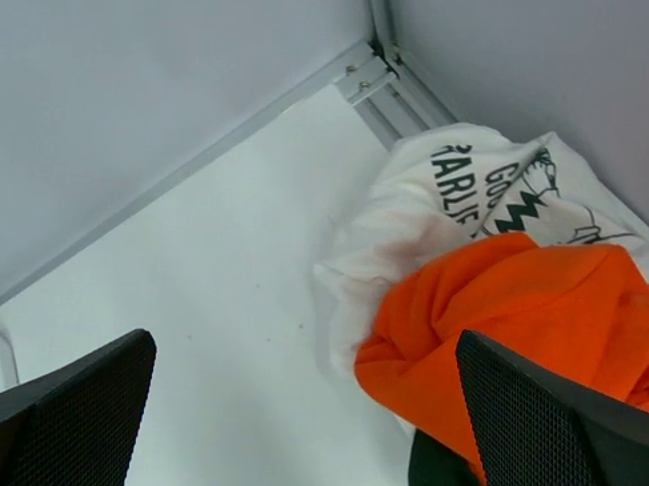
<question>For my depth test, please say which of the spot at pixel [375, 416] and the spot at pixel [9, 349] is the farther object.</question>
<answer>I'd go with the spot at pixel [9, 349].</answer>
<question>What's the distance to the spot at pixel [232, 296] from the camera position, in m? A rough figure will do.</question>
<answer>About 0.55 meters.</answer>
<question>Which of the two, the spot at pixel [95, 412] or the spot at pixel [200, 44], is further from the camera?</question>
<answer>Farther: the spot at pixel [200, 44]</answer>
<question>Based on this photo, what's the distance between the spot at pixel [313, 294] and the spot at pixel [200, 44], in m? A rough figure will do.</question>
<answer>~0.27 meters</answer>
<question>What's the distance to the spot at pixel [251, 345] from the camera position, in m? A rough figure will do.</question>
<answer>About 0.53 meters.</answer>
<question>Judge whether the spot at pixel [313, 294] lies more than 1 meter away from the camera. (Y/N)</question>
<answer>N</answer>
